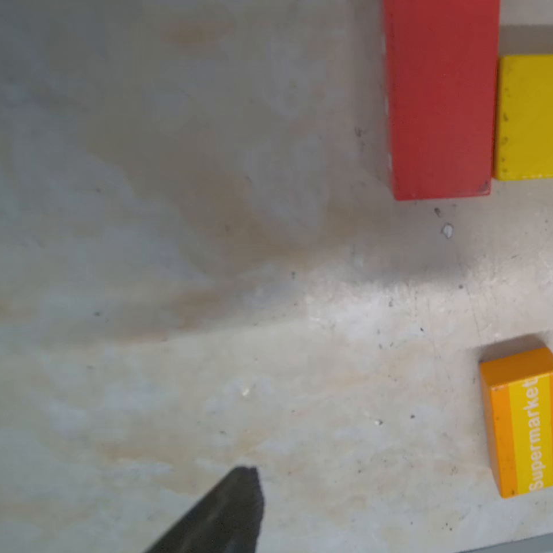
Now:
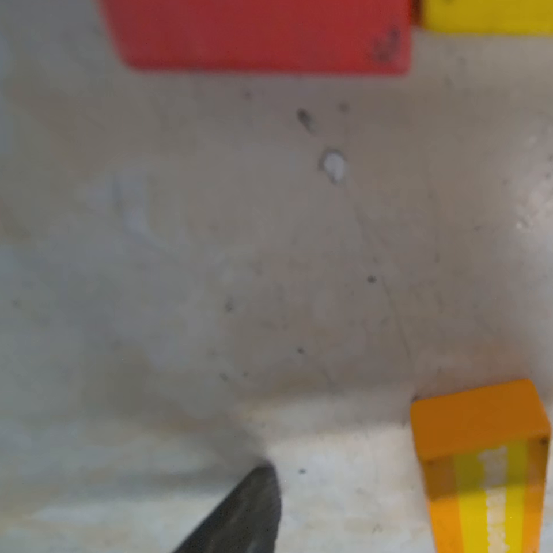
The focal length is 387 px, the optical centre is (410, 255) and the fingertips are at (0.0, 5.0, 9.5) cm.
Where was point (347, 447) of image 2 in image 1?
[440, 397]
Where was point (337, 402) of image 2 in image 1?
[438, 364]
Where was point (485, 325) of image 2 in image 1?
[520, 312]
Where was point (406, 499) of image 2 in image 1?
[473, 444]
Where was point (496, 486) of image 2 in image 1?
[533, 411]
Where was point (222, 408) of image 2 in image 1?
[376, 368]
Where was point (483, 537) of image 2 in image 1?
[528, 456]
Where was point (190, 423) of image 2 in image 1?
[357, 377]
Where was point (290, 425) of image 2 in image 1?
[410, 380]
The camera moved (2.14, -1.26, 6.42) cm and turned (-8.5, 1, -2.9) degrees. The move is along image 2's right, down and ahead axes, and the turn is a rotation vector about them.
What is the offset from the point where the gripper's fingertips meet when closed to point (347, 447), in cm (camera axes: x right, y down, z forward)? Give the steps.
In image 1: (440, 397)
Lens distortion: small
Corrected for the turn = (440, 397) rotated by (8.5, -1, 2.9) degrees = (427, 336)
Shift in y = 336 − 447 = -111 px
Pixels from centre = 336 − 255 = 81 px
Depth = (focal length × move down − pixels from centre × move ahead) / shift = (387 × (-1.26) − 81 × 6.42) / (-111) = (-487.62 − 520.02) / (-111) = -1007.64 / (-111) = 9.1 cm
Right of the camera ≈ -1.5 cm
Down from the camera ≈ 4.2 cm
From the fingertips = (right, down, depth) − fingertips = (-1.5, 4.2, 9.1) − (0.0, 5.0, 9.5) = (-1.5, -0.8, -0.4) cm
Between the fingers? yes
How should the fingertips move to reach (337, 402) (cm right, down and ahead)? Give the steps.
In image 1: (438, 364)
Lens distortion: small
Corrected for the turn = (438, 364) rotated by (8.5, -1, 2.9) degrees = (427, 305)
Shift in y = 305 − 402 = -97 px
Pixels from centre = 305 − 255 = 50 px
Depth = (focal length × move down − pixels from centre × move ahead) / shift = (387 × (-1.26) − 50 × 6.42) / (-97) = (-487.62 − 321) / (-97) = -808.62 / (-97) = 8.3 cm
Right of the camera ≈ -1.6 cm
Down from the camera ≈ 3.0 cm
From the fingertips = (right, down, depth) − fingertips = (-1.6, 3.0, 8.3) − (0.0, 5.0, 9.5) = (-1.6, -2.0, -1.2) cm
Between the fingers? no
